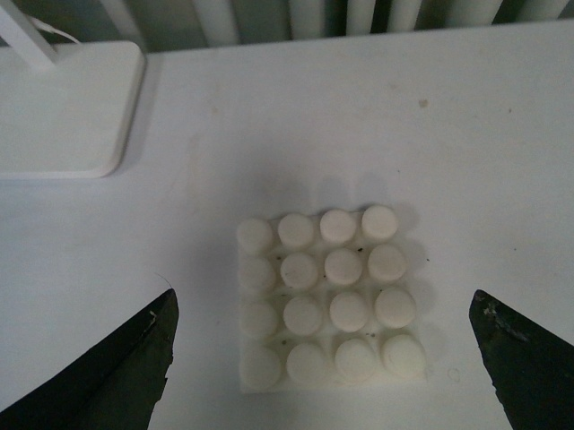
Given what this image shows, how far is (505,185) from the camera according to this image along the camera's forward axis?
0.922 ft

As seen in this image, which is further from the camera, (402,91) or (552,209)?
(402,91)

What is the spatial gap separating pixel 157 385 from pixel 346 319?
0.169m

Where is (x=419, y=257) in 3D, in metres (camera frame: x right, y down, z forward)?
(0.099, 0.029, 0.267)

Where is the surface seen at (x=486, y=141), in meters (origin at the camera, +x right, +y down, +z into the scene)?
(0.168, -0.065, 0.299)

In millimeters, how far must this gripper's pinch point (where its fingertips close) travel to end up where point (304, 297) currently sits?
152

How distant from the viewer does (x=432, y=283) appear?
258 mm

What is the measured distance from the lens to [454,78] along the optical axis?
330mm

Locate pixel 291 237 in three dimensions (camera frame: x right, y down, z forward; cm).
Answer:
(0.3, 1.4, 26.4)

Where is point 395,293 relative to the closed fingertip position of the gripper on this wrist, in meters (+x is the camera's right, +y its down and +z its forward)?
(0.065, 0.027, 0.139)

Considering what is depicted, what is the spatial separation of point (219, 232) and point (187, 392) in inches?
4.67

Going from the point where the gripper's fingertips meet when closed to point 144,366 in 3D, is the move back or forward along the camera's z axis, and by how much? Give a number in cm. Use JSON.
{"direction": "back", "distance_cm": 2.0}

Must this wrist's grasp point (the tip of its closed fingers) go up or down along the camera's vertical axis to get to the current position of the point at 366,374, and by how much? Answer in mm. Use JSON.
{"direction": "down", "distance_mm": 73}

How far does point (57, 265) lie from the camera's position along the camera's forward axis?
0.290m

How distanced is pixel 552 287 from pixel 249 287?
8.33 inches

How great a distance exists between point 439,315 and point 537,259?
84 mm

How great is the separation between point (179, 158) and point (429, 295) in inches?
9.31

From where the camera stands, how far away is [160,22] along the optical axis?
41.1 cm

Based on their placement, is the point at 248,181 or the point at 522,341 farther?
the point at 248,181

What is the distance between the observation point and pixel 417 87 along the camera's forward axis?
0.330 m

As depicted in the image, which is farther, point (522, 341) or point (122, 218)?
point (122, 218)

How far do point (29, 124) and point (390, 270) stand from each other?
0.348 m

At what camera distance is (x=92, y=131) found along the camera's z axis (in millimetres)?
322

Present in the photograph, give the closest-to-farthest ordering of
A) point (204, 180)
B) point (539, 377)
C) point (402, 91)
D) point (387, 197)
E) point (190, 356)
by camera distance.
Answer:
point (539, 377) < point (190, 356) < point (387, 197) < point (204, 180) < point (402, 91)

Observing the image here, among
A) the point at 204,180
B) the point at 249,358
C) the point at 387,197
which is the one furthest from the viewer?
the point at 204,180

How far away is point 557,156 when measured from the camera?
288 millimetres

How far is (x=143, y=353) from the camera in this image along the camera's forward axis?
0.079 metres
